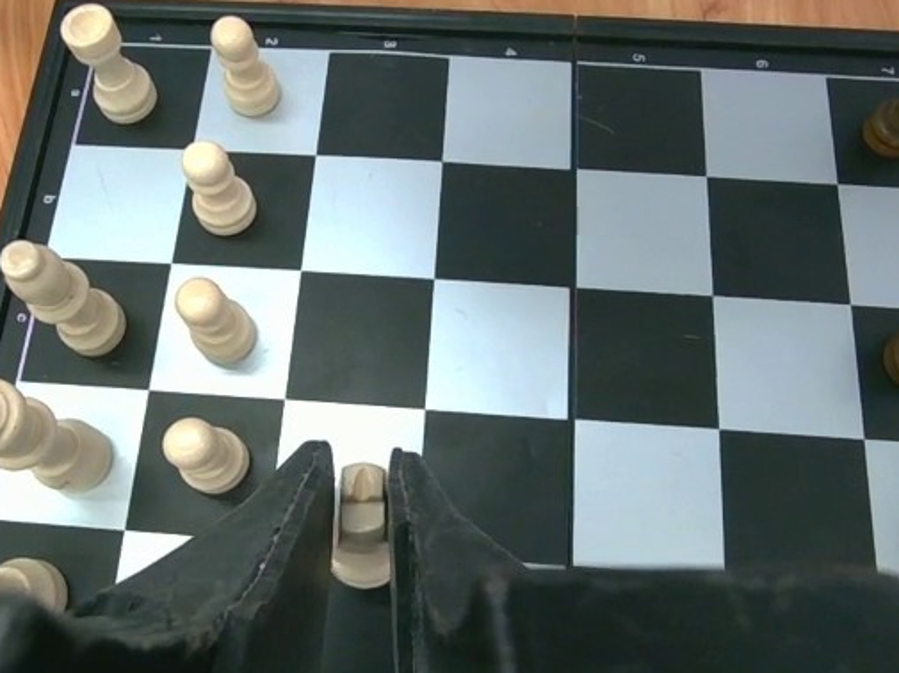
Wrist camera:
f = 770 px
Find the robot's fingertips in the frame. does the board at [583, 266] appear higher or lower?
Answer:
higher
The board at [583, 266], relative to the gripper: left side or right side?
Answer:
right
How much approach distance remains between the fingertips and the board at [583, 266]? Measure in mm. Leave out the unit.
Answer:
69
